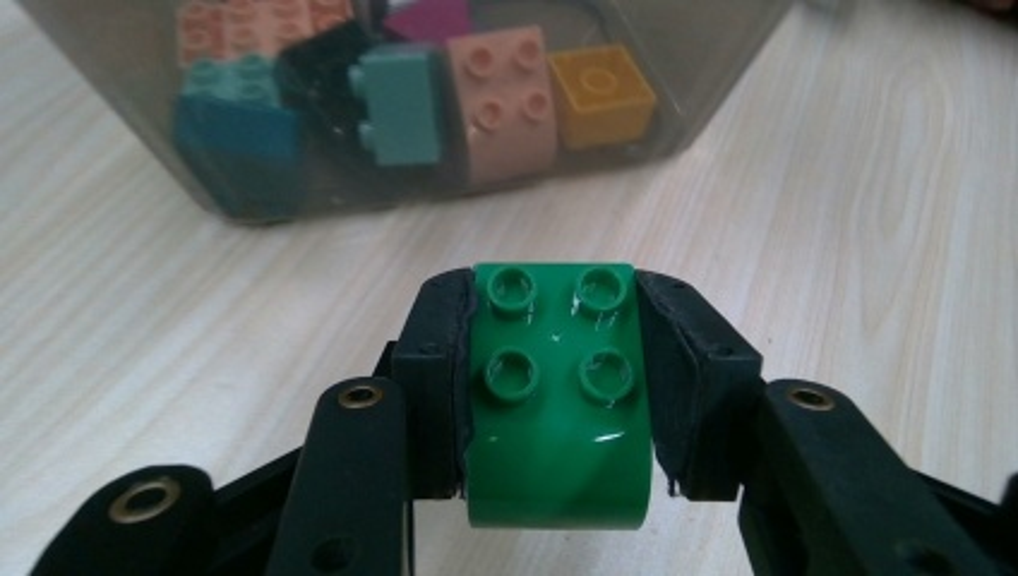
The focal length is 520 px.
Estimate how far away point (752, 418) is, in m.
0.075
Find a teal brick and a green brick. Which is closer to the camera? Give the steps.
Teal brick: pixel (394, 78), depth ≈ 13.9 cm
Green brick: pixel (560, 445), depth ≈ 8.7 cm
Comparison: 8.7 < 13.9
Answer: green brick
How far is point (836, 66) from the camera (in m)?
0.258
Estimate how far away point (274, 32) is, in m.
0.120
